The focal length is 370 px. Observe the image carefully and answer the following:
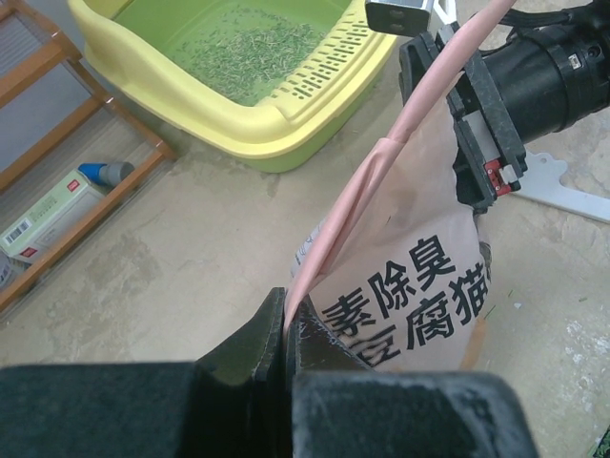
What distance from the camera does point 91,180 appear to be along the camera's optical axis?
425 mm

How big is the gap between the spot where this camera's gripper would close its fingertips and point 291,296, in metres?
0.024

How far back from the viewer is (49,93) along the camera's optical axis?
0.499m

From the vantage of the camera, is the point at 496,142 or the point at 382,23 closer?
the point at 496,142

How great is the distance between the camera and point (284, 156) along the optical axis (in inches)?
15.20

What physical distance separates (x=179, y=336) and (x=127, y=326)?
0.210 feet

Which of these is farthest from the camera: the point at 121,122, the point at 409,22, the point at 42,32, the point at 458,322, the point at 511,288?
the point at 121,122

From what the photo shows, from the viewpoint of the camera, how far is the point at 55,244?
16.38 inches

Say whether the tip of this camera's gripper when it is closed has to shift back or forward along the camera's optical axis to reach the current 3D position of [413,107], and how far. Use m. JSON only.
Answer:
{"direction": "back", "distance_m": 0.021}

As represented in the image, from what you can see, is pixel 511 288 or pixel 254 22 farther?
pixel 254 22

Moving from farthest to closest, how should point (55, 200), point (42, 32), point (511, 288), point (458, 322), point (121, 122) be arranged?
point (121, 122) → point (55, 200) → point (42, 32) → point (511, 288) → point (458, 322)

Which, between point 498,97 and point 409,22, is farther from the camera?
point 409,22

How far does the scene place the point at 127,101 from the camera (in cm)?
50.1

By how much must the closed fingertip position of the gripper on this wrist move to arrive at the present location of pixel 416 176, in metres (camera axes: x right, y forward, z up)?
(0.052, 0.003, 0.048)

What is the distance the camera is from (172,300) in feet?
1.302

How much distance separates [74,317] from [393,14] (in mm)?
430

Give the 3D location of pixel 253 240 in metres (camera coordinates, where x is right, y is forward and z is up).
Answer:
(-0.062, 0.409, -0.010)

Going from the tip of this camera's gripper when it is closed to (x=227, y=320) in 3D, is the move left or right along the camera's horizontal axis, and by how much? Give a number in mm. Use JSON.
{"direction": "left", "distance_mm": 76}

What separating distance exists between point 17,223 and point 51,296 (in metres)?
0.089

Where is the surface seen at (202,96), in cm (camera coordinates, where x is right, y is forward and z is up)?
(-10.3, 35.6, 13.0)

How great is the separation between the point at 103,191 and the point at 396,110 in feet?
1.199

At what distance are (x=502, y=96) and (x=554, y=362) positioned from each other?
237mm

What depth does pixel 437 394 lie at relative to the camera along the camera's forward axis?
0.110 ft

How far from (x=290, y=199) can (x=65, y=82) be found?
36.6 centimetres

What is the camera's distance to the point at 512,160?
19.1cm

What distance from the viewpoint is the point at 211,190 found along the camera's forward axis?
44.7 centimetres

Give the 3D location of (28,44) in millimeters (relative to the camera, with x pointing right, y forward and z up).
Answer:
(-323, 421, 215)
